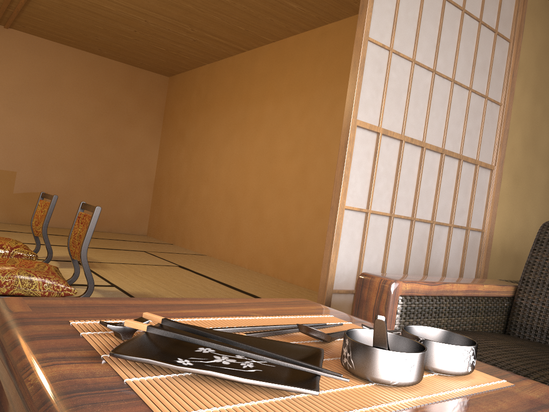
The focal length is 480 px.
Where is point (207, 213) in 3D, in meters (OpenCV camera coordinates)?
(-0.84, -0.03, 5.98)

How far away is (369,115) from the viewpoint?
130 inches

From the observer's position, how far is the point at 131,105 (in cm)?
711

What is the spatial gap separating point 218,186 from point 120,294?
2979 millimetres

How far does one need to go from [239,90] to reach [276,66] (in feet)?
2.40

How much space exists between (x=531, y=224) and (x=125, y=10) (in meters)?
4.35

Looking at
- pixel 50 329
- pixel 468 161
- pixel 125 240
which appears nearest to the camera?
pixel 50 329

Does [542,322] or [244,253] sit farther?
[244,253]

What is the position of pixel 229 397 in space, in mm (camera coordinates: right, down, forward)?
(-36, 145, 379)

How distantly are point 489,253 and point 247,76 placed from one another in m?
4.05

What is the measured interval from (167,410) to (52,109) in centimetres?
699

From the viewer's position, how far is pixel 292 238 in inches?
181

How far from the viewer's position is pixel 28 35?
6.22m

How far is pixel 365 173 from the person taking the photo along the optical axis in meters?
3.24

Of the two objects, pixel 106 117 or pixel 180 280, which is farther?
pixel 106 117

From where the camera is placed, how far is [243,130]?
5529 mm

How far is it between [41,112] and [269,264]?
393 cm

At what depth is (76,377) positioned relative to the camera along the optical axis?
38 cm

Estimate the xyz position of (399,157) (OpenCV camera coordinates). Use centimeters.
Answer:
(47, -22, 180)

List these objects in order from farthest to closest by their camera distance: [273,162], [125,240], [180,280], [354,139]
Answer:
1. [125,240]
2. [273,162]
3. [180,280]
4. [354,139]

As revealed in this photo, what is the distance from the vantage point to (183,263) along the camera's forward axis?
4884 millimetres

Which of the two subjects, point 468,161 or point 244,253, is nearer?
point 468,161

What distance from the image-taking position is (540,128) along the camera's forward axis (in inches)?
99.8
